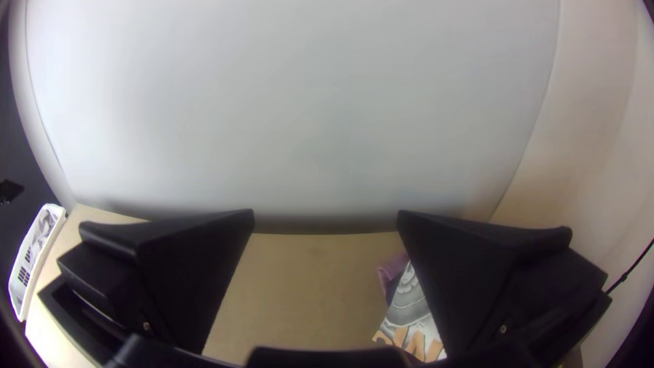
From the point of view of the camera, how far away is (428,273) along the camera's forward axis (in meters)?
0.077

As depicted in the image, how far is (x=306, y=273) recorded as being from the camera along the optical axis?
398 millimetres

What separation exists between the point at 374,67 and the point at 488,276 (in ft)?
1.296

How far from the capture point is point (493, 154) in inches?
20.22

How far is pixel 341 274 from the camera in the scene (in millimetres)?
398

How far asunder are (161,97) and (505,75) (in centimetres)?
75.6

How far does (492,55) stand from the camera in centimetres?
36.4

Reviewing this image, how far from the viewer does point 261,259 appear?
41.9cm

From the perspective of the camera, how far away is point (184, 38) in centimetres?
33.5

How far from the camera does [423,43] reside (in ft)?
1.187

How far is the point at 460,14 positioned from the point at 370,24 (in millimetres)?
181

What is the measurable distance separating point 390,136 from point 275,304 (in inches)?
15.50

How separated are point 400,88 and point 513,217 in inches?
23.50

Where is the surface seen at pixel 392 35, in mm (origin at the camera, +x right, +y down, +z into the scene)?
(112, -210, 355)

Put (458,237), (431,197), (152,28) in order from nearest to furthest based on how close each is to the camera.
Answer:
(458,237) < (152,28) < (431,197)

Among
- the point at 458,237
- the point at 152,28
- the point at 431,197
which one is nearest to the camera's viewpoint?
the point at 458,237

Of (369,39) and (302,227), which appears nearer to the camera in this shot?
(369,39)

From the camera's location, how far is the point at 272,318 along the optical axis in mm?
319

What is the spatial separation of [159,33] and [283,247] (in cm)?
50.2

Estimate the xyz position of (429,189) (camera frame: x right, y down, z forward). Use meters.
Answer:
(0.265, 0.085, 0.565)

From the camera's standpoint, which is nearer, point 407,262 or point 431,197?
point 407,262

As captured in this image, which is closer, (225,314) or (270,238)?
(225,314)

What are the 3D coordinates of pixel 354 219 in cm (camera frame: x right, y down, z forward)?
(7.2, 17.1, 61.4)
